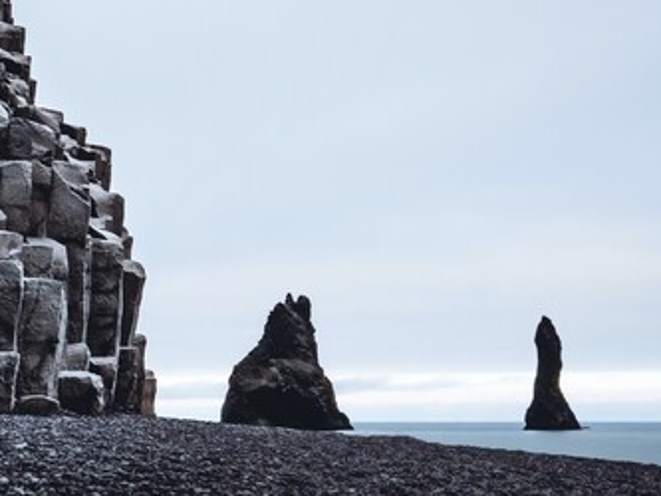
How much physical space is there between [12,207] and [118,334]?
8.91 metres

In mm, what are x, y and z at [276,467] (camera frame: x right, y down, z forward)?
(-1131, 4540, 18696)

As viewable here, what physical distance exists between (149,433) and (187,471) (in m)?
7.89

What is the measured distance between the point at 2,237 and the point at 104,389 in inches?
351

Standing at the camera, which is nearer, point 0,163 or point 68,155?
point 0,163

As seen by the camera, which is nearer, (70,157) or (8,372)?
(8,372)

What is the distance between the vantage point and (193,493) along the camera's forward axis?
14033 mm

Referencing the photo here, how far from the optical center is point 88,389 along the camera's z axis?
38.9 metres

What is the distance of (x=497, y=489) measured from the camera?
19360 millimetres

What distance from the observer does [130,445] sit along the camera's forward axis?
1955 cm

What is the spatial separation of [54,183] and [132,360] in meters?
10.8

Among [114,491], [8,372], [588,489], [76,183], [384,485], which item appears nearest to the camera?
[114,491]

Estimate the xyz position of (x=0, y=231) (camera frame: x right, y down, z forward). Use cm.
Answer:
(-1404, -72, 3724)

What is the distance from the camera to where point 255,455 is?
20.5 metres

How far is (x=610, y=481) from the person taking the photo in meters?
23.6

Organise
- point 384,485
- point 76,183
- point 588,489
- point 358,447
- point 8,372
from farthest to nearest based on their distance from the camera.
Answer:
point 76,183 → point 8,372 → point 358,447 → point 588,489 → point 384,485

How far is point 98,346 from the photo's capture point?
4363 cm

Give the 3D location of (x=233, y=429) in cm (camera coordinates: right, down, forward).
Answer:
(-322, 596, 2950)

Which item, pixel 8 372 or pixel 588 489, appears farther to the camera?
pixel 8 372

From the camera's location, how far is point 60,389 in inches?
1517

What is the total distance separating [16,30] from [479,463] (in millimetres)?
39209

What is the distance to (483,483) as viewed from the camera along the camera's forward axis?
20.2m

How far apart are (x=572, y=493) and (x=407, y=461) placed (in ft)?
14.1
